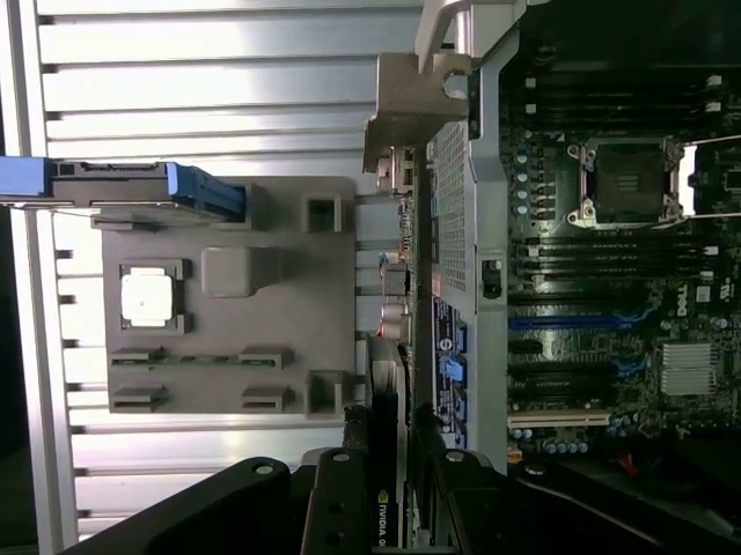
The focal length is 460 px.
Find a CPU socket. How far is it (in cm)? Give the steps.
Location: (629, 176)
Opposite edges: (580, 184), (677, 184)
Size in the image = 677 − 580 = 97 px
Actual size ≈ 8.1 cm
Depth = focal length × actual size / size in the image = 460 × 8.1 / 97 = 38.4 cm
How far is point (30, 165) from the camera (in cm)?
23.6
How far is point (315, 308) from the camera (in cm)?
39.9
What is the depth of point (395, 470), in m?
0.135
